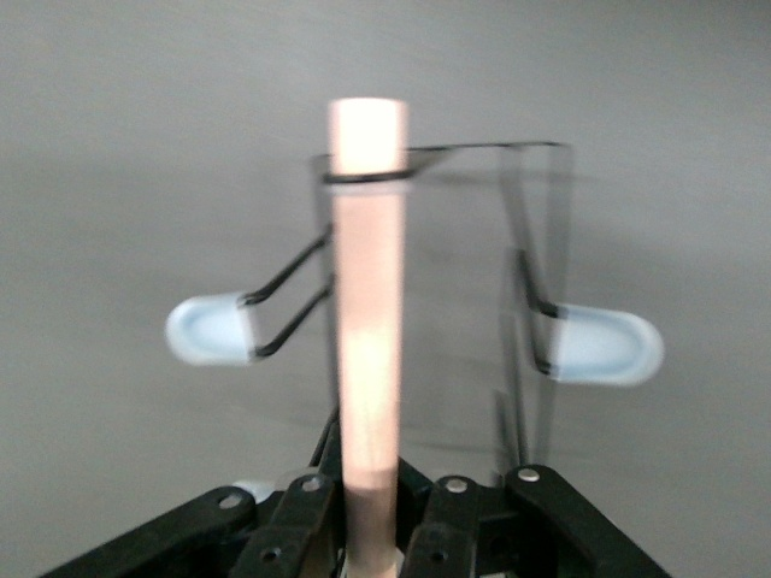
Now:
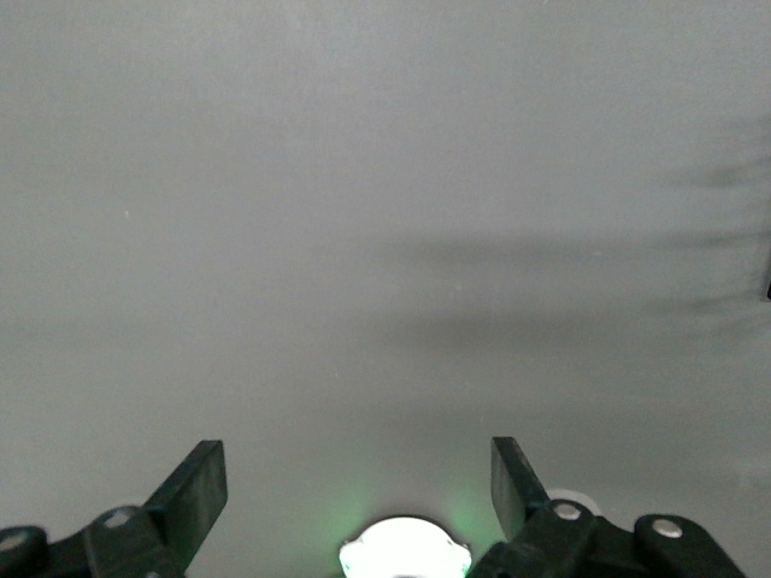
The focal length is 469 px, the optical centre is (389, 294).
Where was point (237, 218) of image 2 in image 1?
out of view
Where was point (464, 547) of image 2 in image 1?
out of view
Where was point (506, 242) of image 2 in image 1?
[294, 369]
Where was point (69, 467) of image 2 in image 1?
out of view
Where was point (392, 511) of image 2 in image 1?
out of view
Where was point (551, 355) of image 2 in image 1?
hidden
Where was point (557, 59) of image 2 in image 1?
hidden
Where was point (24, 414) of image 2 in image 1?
out of view
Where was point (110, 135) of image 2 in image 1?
out of view
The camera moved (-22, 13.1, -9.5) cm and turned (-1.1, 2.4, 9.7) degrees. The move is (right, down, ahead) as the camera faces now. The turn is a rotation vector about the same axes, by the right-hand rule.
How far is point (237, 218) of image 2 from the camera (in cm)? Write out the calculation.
Match in image 1: out of view, so can't triangulate
Depth ≈ 50.8 cm
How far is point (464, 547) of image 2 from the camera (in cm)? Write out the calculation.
Match in image 1: out of view, so can't triangulate
Depth ≈ 67.6 cm
